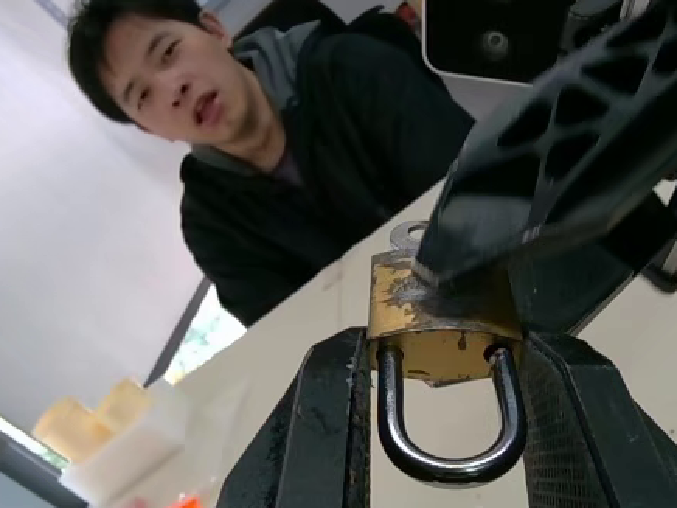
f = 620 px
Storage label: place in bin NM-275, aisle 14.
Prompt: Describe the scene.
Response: A worn brass-coloured padlock with a key in it sits between two black gripper jaws, above a pale tabletop. A dark-haired person in a dark jacket with a grey hood is behind the table, and a black lattice-patterned part reaches in from the right. Some yellowish items and a white block are blurred at the lower left.

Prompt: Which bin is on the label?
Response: The label says bin NM-275.

Prompt: I want to know how far the dark jacket @ (306, 157) is from the camera. [inches] A rough figure will do. Tell me briefly.
Response: Looks like 35 inches.

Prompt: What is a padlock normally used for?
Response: It is used to lock things such as doors, gates or boxes shut.

Prompt: Distance, the dark jacket @ (306, 157) to the padlock @ (433, 330) (inches)? A rough figure will do. Tell me briefly.
Response: Best guess: 32 inches.

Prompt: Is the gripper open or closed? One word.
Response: Open

